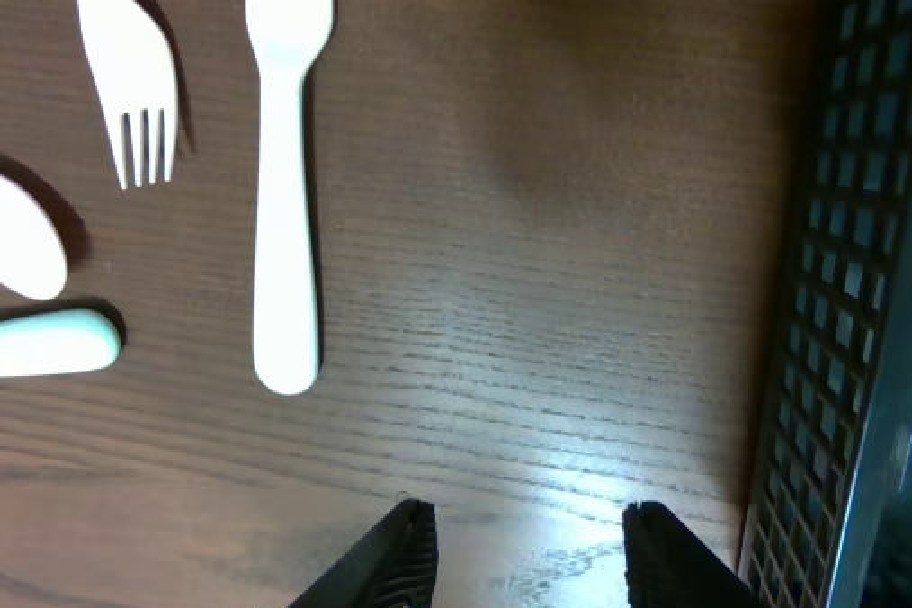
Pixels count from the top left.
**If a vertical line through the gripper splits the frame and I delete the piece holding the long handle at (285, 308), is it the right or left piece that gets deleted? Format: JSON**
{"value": "left"}

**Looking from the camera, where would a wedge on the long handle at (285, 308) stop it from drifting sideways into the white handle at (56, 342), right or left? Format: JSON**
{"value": "left"}

